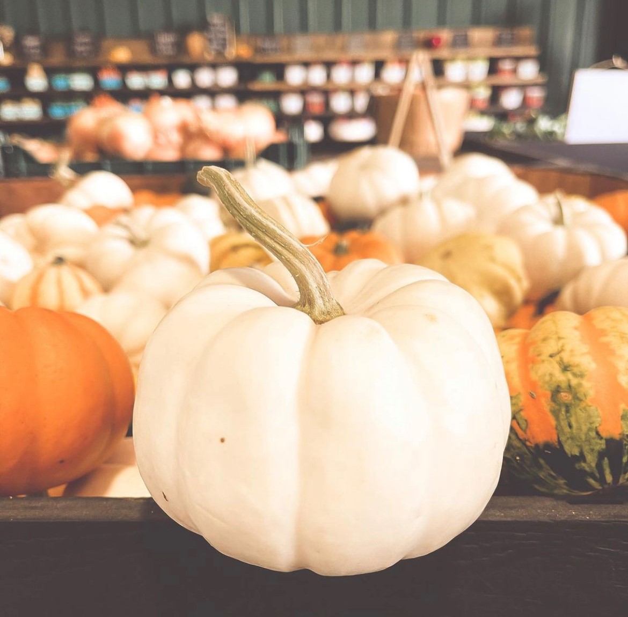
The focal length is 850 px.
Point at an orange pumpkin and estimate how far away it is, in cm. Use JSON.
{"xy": [351, 249], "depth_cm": 71.6}
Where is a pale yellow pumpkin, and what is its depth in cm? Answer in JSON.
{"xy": [483, 271], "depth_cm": 64.8}
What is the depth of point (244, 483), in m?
0.41
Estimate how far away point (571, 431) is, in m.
0.48
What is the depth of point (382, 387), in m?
0.41
